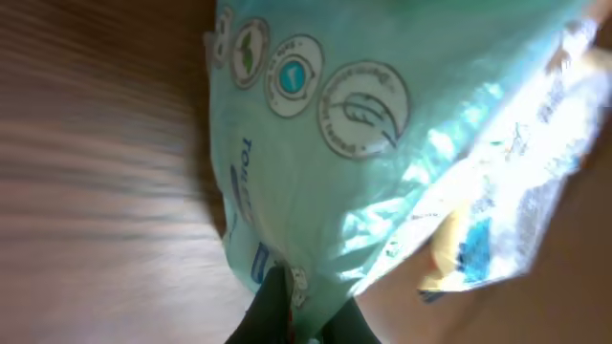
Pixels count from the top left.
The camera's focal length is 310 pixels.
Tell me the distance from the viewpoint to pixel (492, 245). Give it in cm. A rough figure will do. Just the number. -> 26
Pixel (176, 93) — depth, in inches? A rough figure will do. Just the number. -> 4
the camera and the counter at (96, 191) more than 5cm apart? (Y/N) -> Y
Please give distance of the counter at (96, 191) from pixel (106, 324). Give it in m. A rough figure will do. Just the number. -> 0.07
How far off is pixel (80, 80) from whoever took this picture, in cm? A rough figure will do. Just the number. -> 8
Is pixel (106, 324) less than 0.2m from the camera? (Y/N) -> Y
